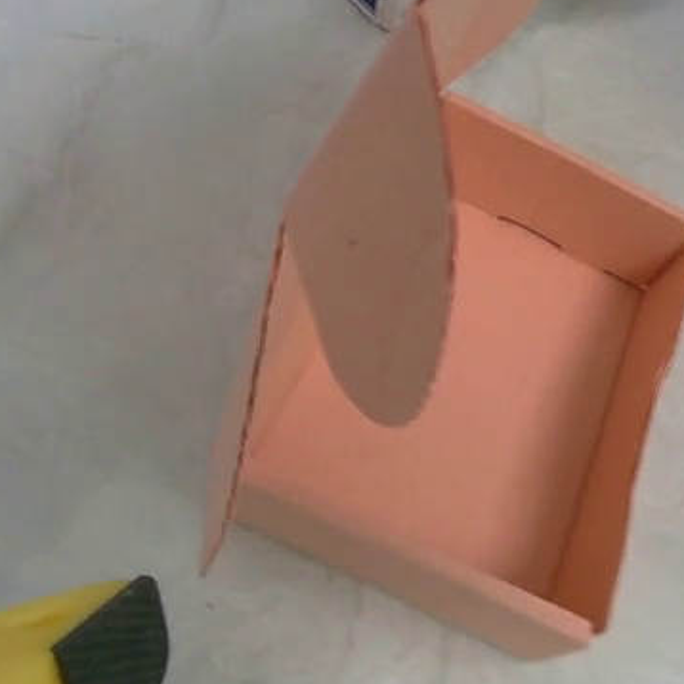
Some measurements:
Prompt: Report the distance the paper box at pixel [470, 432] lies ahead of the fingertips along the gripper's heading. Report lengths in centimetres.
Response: That'd be 13.7 cm.

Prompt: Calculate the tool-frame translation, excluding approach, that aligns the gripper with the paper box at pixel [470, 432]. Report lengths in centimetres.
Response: Go 1.0 cm right and 6.2 cm down.

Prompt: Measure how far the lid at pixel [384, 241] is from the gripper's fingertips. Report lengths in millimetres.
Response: About 49 mm from the lid at pixel [384, 241].

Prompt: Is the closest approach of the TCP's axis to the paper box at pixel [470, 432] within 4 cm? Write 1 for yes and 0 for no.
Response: 0

